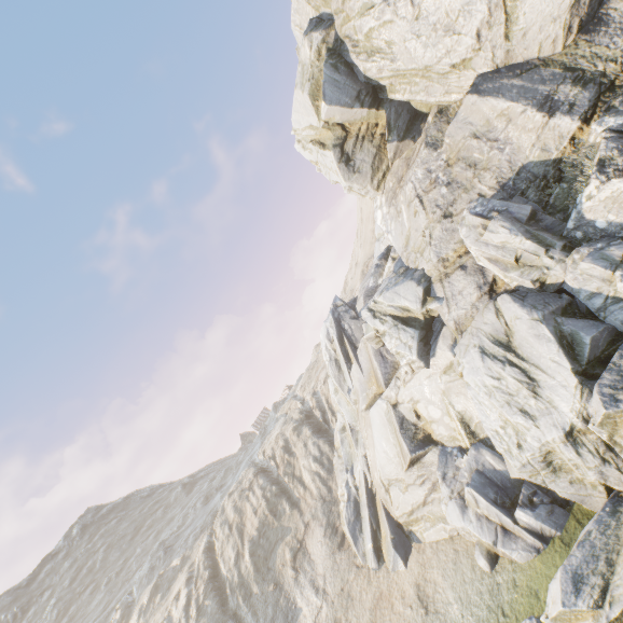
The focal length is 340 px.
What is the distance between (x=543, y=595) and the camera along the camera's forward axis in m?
10.1

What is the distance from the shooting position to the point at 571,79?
11774mm

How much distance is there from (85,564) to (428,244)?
101 m

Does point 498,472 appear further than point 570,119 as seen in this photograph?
Yes

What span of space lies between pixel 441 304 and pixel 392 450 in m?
8.64

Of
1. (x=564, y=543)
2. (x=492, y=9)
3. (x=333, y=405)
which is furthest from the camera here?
(x=333, y=405)

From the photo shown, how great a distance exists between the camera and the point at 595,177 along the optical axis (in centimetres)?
1050

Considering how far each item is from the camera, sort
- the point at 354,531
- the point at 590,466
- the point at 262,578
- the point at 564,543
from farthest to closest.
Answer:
the point at 262,578
the point at 354,531
the point at 564,543
the point at 590,466

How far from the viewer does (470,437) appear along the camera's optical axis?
14536 millimetres

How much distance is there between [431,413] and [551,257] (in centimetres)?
883

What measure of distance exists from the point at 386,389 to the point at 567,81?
15.4m

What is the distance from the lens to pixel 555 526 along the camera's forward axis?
1084 centimetres

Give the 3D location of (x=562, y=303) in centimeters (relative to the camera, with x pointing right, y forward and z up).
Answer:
(815, 1118, 26)

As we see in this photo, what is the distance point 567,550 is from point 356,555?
1372 centimetres

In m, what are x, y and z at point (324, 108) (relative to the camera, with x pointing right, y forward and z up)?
(0.75, 19.00, 11.19)

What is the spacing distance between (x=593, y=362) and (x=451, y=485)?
7.97m

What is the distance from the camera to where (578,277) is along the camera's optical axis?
10587 mm

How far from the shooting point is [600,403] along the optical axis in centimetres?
807

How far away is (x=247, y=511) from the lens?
3486cm

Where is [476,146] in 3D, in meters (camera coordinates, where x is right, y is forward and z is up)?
(7.07, 14.69, 7.06)

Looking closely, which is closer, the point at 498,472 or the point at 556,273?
the point at 556,273

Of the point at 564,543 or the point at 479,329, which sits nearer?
the point at 564,543

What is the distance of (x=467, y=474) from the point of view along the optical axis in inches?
548
